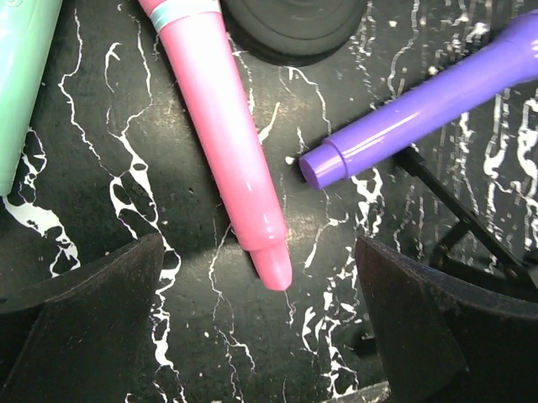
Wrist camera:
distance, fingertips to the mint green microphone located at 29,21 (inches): 6
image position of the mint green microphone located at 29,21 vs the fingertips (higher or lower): higher
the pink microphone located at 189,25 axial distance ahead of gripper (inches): 4
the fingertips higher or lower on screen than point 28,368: higher
